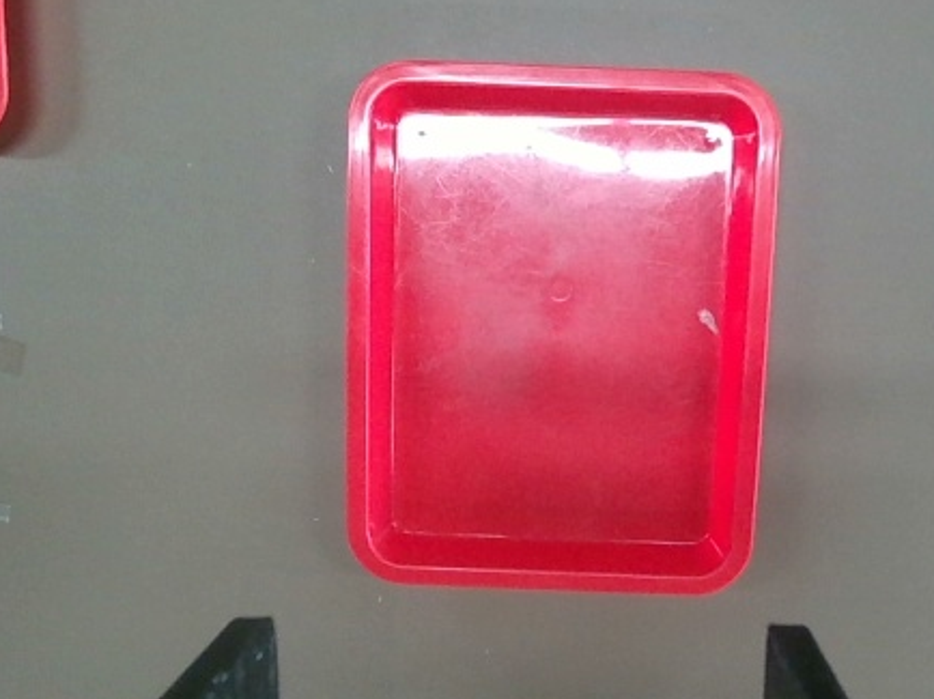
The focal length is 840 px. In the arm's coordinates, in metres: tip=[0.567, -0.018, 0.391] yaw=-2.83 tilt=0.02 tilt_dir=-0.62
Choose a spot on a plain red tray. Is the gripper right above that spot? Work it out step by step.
Plain red tray: pixel (556, 360)
Going straight down, the gripper lands at: (570, 369)
Error right in the picture ≈ -0.010 m
Error up in the picture ≈ 0.006 m
Picture right, in the arm's axes = (cos(yaw), sin(yaw)) = (cos(-2.83), sin(-2.83)) = (-0.952, -0.307)
Picture up, in the arm's axes = (-sin(yaw), cos(yaw)) = (0.307, -0.952)
Move = error right * picture right + error up * picture up = -0.010 * (-0.952, -0.307) + 0.006 * (0.307, -0.952) = (0.011, -0.003) m
New position = tip + move = (0.567, -0.018) + (0.011, -0.003) = (0.578, -0.021) m
Length of the move = sqrt(0.011^2 + (-0.003)^2) = 0.011 m
Lined up (within 0.02 m)? 0.011 < 0.02, so yes
